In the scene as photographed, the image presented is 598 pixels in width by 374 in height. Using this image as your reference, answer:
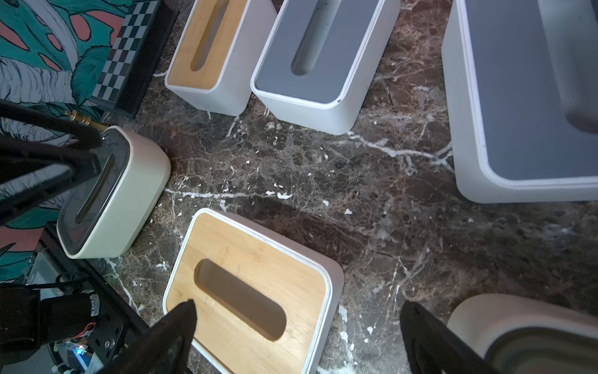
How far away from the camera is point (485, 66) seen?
160 millimetres

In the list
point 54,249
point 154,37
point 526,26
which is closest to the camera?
point 526,26

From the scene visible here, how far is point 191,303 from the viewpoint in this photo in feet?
0.305

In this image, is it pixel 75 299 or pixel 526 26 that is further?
pixel 75 299

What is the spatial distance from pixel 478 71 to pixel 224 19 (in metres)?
0.320

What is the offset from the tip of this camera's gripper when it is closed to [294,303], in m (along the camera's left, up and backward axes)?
(0.002, -0.040, -0.088)

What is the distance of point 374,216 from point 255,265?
0.133 meters

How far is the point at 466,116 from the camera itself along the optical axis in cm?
17.1

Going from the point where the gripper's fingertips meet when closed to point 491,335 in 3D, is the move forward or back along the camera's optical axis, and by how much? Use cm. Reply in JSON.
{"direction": "forward", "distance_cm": 2.9}

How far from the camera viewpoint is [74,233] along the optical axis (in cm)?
32.2

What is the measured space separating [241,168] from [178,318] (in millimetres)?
244

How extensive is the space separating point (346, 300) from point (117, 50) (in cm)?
64.3

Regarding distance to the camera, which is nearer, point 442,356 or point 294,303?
point 442,356

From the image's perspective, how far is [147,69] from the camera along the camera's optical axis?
0.447m

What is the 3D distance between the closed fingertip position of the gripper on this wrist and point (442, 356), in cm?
5.4

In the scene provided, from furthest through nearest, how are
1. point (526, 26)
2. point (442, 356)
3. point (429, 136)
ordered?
point (429, 136), point (526, 26), point (442, 356)

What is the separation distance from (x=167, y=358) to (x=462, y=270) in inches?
8.96

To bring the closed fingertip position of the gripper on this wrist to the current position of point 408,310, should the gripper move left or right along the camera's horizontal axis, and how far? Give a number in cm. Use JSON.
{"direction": "right", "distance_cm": 4.7}

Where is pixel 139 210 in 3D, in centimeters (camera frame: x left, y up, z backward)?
(25.4, -2.7, -33.8)

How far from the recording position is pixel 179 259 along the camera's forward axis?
0.786 ft

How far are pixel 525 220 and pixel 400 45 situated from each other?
0.213 meters

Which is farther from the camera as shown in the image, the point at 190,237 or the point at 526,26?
the point at 190,237

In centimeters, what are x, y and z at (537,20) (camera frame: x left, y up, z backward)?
(-17.6, 11.7, -15.3)

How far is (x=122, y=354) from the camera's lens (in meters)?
0.064

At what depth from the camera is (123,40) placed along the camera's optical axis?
1.504 feet

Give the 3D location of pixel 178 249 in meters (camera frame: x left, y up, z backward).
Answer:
(0.184, -0.083, -0.328)

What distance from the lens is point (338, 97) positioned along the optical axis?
205 millimetres
